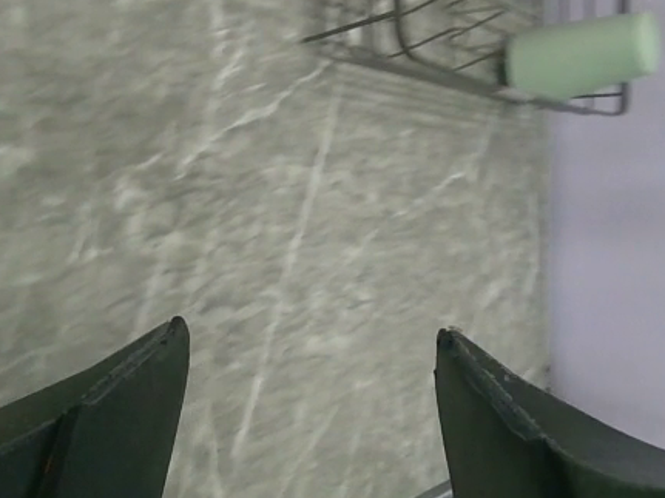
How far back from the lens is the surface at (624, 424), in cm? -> 78.0
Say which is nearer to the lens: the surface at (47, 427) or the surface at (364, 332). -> surface at (47, 427)
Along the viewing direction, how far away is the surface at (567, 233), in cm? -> 82.4
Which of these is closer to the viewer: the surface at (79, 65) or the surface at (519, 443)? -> surface at (519, 443)
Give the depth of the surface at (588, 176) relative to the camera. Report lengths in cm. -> 80.5
